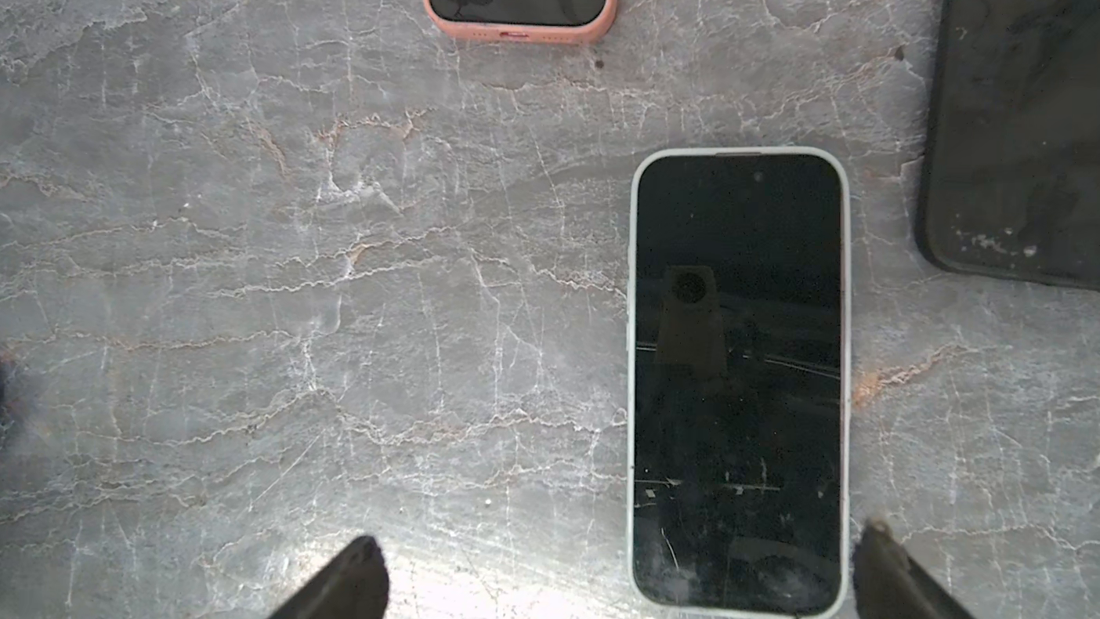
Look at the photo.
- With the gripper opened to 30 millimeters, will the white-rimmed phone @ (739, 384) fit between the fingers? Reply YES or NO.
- NO.
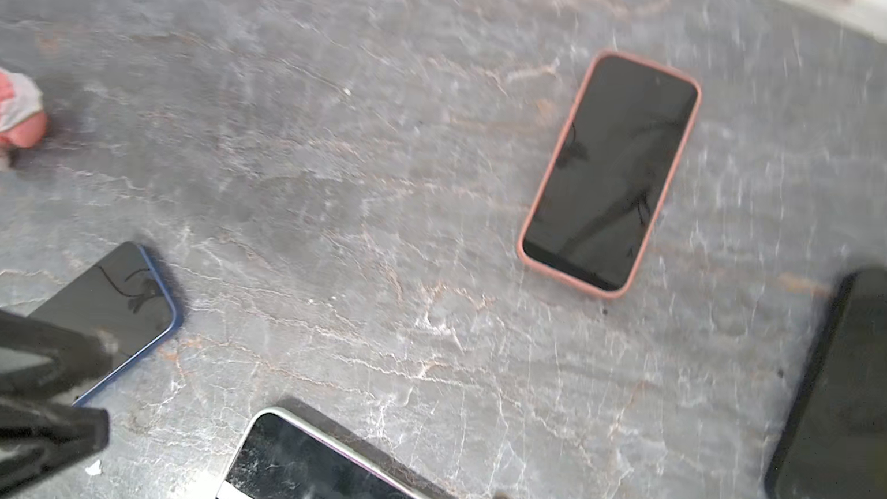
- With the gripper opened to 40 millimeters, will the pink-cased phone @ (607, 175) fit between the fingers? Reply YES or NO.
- NO.
